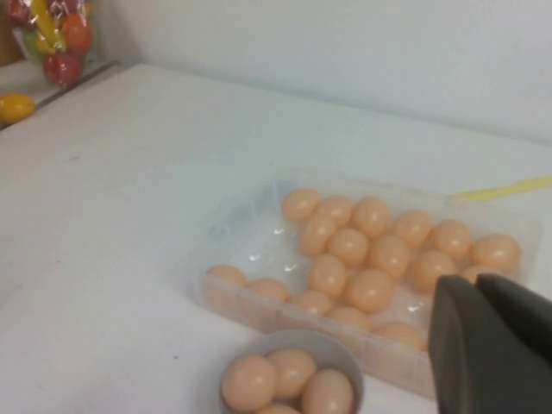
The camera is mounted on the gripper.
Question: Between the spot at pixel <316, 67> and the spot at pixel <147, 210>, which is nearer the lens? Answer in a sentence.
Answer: The spot at pixel <147, 210> is the nearer one.

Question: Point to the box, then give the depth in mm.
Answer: <250, 237>, 621 millimetres

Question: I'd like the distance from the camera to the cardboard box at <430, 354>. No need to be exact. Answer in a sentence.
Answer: I can't see the cardboard box here.

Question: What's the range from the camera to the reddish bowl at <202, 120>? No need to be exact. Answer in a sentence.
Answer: The camera can't see the reddish bowl from here.

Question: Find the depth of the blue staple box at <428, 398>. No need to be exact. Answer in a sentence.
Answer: This photo doesn't show any blue staple box.

